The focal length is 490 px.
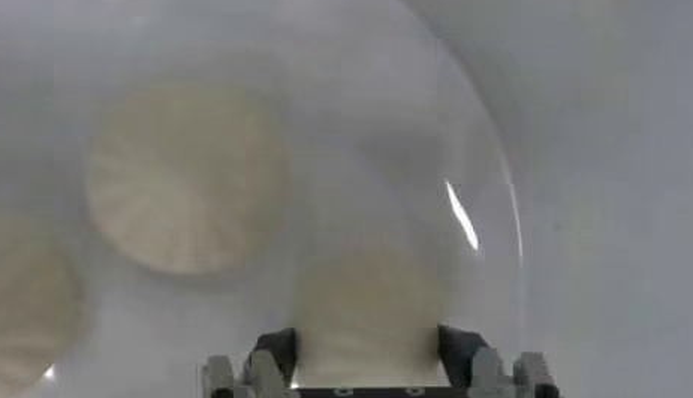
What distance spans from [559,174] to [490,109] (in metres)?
0.056

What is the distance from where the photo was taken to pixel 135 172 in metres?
0.200

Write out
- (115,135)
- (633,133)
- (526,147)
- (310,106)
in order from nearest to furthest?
(115,135) → (310,106) → (526,147) → (633,133)

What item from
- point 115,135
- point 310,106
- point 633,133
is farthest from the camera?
point 633,133

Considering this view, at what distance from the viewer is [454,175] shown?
0.235 m

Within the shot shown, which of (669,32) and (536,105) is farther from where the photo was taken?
(669,32)

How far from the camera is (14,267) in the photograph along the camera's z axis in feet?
0.607

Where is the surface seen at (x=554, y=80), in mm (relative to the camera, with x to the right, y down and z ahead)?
(115, -65, 275)

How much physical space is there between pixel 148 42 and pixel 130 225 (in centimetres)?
7.3

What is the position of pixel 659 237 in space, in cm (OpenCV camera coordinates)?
(19.2, 2.4, 30.1)

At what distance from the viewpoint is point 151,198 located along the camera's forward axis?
202 mm

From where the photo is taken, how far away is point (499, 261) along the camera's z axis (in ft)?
0.788

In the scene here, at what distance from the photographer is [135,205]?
200 mm

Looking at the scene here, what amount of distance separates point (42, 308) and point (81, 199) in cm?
4.5

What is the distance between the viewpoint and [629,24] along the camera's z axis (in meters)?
0.292

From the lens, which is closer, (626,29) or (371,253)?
(371,253)

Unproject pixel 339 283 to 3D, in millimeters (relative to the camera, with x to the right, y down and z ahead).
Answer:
(-4, 41, 236)

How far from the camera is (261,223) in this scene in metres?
0.216

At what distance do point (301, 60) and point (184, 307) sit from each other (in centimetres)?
11.7

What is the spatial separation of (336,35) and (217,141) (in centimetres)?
6.9

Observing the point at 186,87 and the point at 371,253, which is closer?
the point at 186,87

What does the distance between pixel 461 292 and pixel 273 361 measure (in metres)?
0.105

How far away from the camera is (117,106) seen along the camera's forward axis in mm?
197
